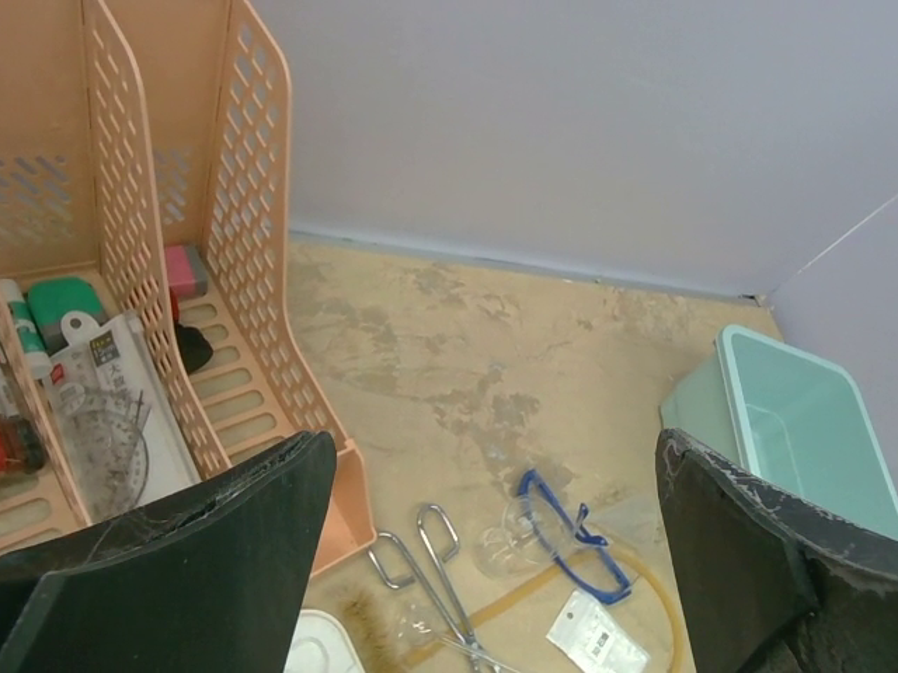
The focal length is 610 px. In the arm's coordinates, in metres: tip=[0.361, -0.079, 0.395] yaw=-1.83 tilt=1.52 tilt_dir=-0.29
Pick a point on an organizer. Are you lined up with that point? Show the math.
Organizer: pixel (100, 160)
Going straight down, the gripper lands: below the image
Error right in the image ≈ -0.202 m
Error up in the image ≈ 0.277 m
Image right, in the arm's axes = (cos(yaw), sin(yaw)) = (cos(-1.83), sin(-1.83)) = (-0.256, -0.967)
Image up, in the arm's axes = (-sin(yaw), cos(yaw)) = (0.967, -0.256)
Move = error right × image right + error up × image up = -0.202 × (-0.256, -0.967) + 0.277 × (0.967, -0.256) = (0.320, 0.124) m
Goal = tip + move = (0.361, -0.079) + (0.320, 0.124) = (0.681, 0.045) m
Length of the move = √(0.320² + 0.124²) = 0.343 m
Lined up (within 0.02 m)? 0.343 ≥ 0.02, so no
